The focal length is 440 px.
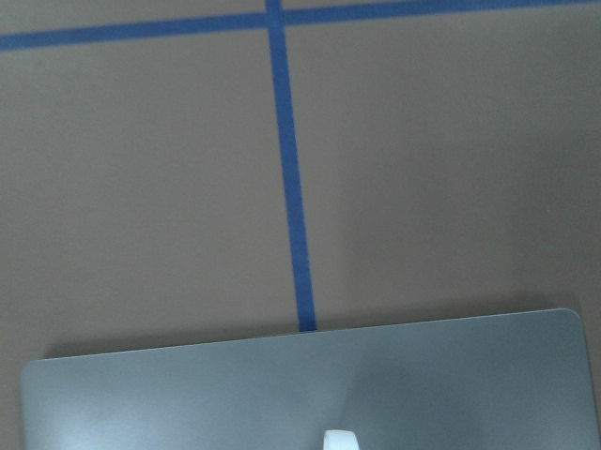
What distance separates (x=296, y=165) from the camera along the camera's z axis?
25.6 cm

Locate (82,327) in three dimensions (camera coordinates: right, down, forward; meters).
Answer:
(-0.124, 0.057, 0.248)

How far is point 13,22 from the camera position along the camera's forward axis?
26.2 cm

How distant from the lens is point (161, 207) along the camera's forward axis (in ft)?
0.833

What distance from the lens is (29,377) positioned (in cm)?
23.7

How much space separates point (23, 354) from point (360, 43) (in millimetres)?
266

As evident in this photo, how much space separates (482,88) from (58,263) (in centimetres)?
26.8

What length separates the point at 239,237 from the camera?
252 millimetres

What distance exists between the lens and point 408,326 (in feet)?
0.785

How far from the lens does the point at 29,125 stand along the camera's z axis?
0.846ft

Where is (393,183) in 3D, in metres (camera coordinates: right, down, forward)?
(0.054, -0.026, 0.255)

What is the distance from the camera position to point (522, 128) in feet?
0.845

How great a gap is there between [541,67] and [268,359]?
23.4 cm

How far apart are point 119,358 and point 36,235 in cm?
8.8

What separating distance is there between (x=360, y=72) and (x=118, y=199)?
0.526ft

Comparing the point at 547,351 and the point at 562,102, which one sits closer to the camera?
the point at 547,351

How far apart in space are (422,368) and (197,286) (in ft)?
0.436

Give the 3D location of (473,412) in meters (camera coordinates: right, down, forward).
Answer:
(0.093, 0.100, 0.235)

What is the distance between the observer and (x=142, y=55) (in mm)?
261

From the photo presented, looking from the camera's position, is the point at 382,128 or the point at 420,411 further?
the point at 382,128
